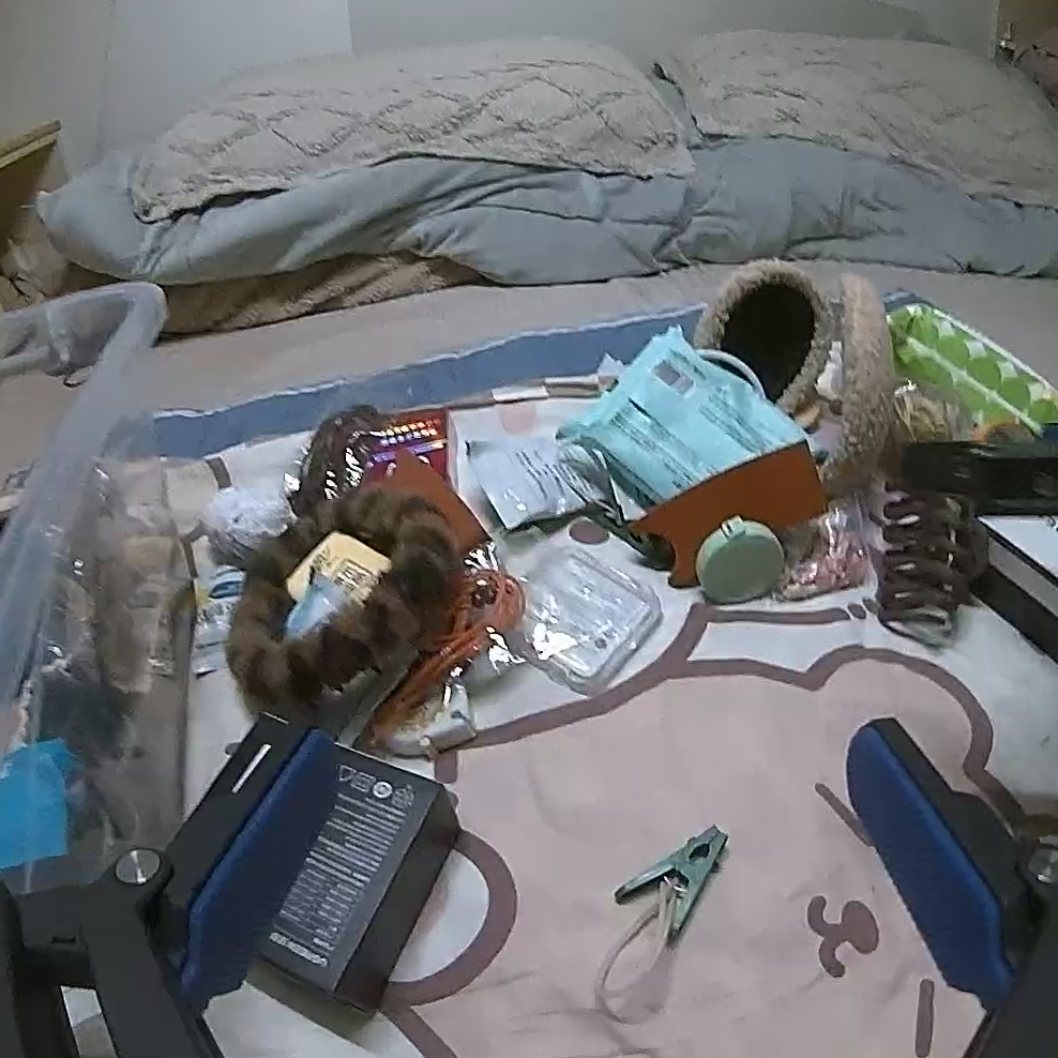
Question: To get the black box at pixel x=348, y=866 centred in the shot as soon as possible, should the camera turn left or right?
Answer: left

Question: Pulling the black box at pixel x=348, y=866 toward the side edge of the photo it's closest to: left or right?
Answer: left

